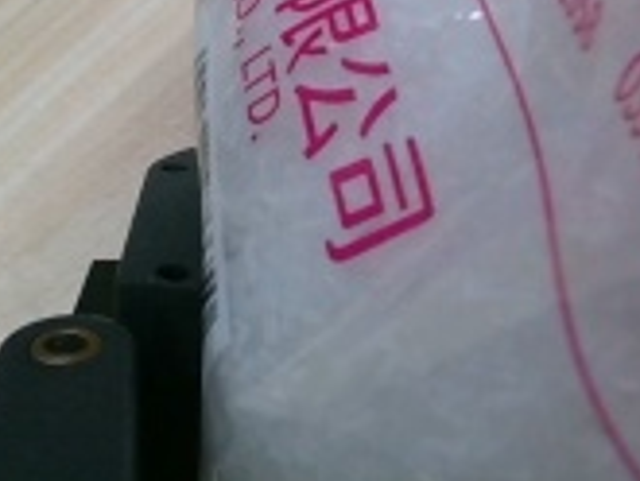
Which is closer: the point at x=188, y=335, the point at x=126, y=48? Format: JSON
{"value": "point at x=188, y=335"}
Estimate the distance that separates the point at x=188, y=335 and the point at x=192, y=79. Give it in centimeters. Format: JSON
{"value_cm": 7}
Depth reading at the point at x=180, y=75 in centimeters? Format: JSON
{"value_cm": 14}
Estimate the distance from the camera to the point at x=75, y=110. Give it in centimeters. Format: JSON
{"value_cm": 14}
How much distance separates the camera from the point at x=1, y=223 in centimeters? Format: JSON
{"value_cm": 13}
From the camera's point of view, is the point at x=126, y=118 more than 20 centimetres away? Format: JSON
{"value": false}
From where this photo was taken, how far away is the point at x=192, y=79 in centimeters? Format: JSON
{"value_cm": 14}
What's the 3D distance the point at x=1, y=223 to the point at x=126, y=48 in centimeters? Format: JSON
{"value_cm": 4}
